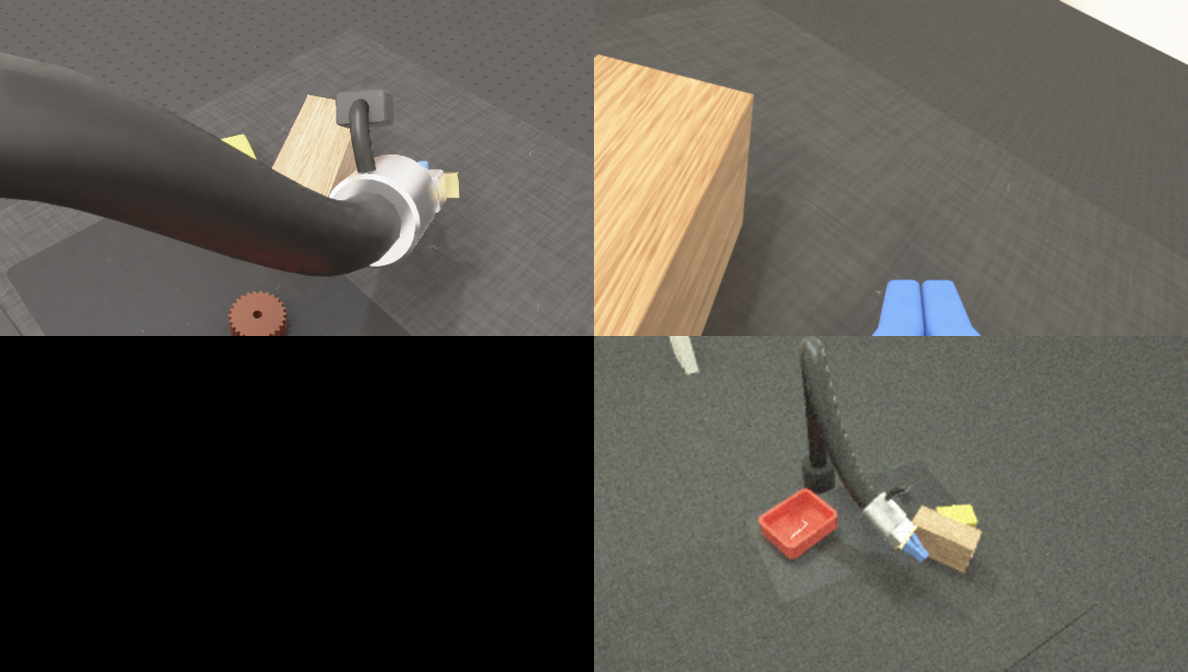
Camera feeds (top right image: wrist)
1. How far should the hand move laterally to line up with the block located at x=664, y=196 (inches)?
Left by 3.1 inches
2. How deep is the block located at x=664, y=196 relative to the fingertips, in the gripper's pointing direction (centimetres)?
~0.9 centimetres
